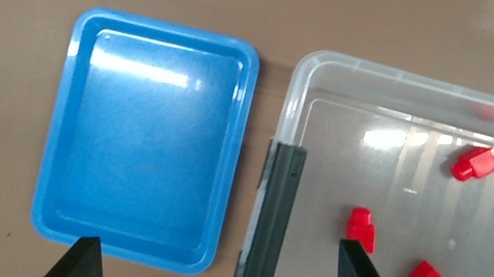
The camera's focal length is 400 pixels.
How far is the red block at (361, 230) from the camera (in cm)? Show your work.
True size ≈ 4.0 cm
Endpoints: (345, 230), (375, 230)
Size in pixels = 375 − 345 = 30 px
Depth = focal length × true size / size in pixels = 400 × 4.0 / 30 = 53.3 cm
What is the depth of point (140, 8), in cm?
58.2
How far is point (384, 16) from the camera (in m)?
0.57
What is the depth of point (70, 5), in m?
0.58
